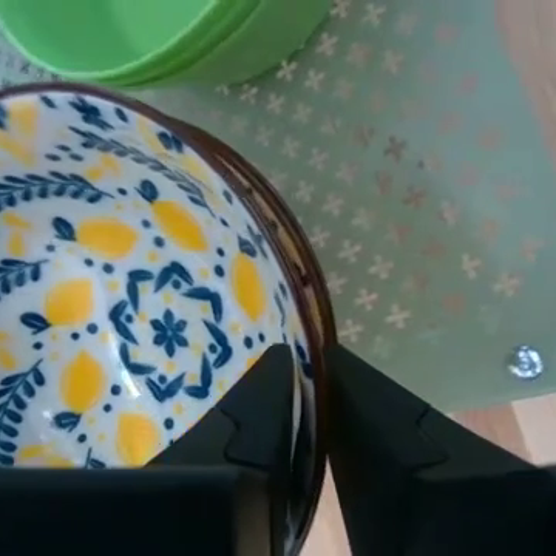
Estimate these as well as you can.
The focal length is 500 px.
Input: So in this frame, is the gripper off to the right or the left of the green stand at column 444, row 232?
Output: left
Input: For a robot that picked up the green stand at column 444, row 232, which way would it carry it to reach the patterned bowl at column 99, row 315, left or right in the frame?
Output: left
